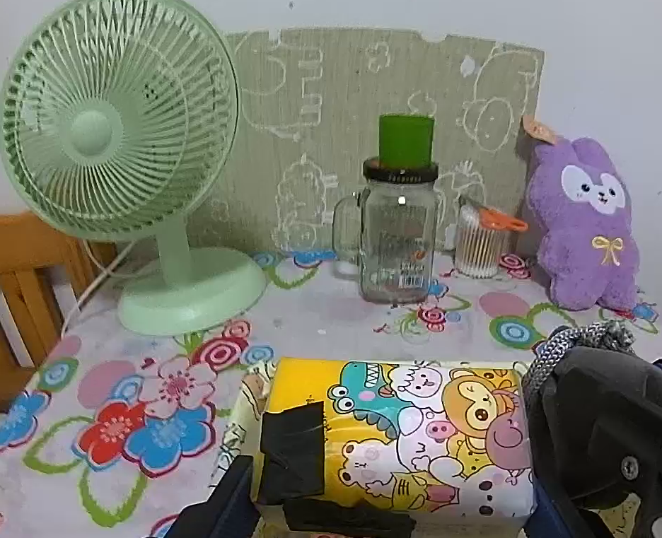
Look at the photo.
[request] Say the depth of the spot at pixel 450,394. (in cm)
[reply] 11.6 centimeters
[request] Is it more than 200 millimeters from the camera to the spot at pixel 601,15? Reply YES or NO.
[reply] YES
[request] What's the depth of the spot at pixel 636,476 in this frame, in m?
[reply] 0.064 meters
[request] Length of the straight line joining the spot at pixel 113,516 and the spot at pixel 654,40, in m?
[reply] 0.785 meters
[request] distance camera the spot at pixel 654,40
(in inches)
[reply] 16.5 inches
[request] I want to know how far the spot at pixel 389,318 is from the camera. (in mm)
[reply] 425 millimeters
